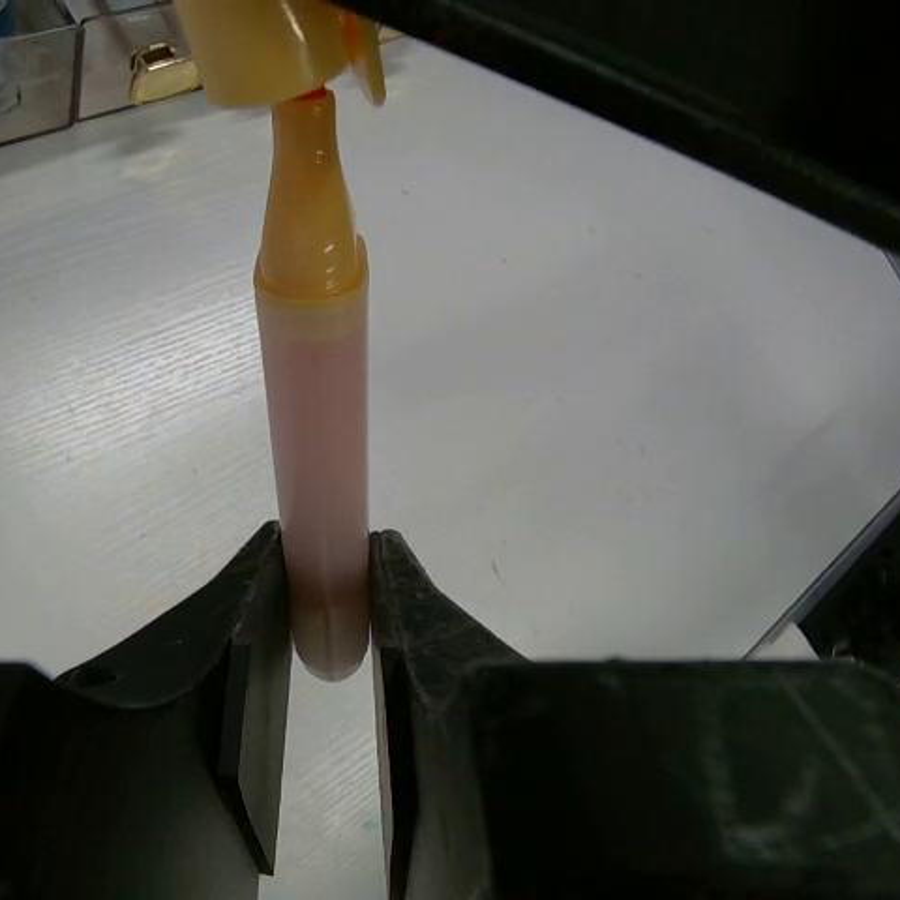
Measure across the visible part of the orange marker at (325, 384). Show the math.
Physical span ≈ 1.2 cm
Edge pixels: (267, 384), (367, 384)
Apparent span = 367 − 267 = 100 px
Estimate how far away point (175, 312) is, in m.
0.351
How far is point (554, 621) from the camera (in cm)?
39.5
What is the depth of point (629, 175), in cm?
51.4
